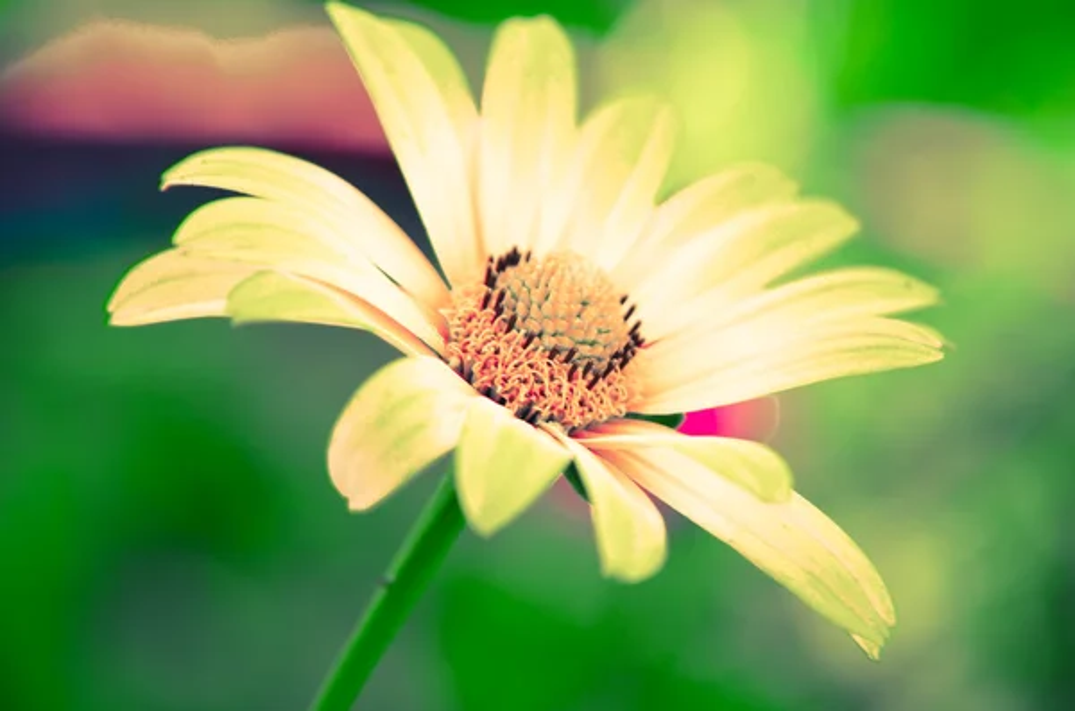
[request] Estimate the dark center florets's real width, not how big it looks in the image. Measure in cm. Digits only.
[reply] 1.7
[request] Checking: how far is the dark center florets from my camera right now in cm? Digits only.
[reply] 14.8
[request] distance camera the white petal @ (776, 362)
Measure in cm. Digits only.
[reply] 14.7
